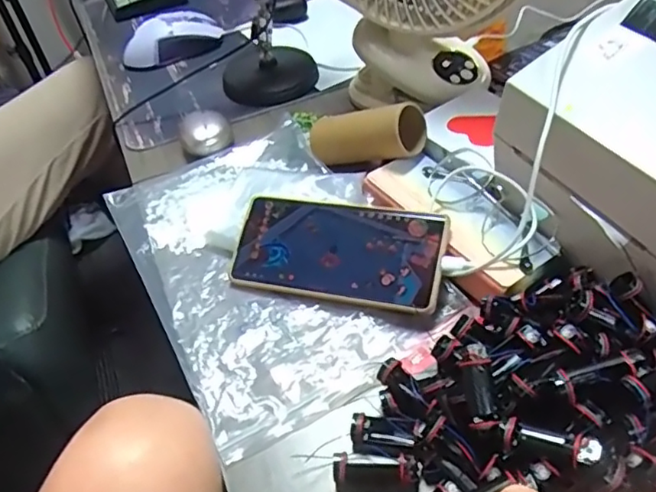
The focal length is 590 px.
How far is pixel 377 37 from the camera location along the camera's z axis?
0.592 meters

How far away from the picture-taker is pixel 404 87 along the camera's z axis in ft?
1.931

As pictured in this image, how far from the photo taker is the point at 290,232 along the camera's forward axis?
1.504 feet

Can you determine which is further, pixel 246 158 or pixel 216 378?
pixel 246 158

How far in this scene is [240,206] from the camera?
19.34 inches

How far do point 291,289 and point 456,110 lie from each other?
22.0 cm

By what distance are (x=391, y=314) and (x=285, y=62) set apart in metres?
0.375

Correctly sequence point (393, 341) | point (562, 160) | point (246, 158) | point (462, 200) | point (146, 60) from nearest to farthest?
point (562, 160) → point (393, 341) → point (462, 200) → point (246, 158) → point (146, 60)

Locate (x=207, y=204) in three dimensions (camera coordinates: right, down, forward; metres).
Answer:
(-0.108, -0.037, 0.528)

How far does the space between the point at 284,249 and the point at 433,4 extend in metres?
0.270

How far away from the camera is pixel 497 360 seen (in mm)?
347

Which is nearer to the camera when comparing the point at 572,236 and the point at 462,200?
the point at 572,236

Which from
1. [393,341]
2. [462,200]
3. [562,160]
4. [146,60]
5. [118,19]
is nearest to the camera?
[562,160]

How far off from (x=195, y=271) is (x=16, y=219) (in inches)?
27.50

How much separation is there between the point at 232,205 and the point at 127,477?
247 mm

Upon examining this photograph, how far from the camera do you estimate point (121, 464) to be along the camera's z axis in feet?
1.029

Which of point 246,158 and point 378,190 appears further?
point 246,158

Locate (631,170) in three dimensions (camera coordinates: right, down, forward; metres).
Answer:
(0.173, -0.043, 0.331)

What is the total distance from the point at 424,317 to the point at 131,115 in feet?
1.347

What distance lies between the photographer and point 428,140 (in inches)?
19.65

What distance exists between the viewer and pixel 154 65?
73.1cm

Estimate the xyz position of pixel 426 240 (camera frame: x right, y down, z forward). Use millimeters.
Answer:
(71, -4, 421)

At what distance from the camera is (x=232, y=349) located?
419mm
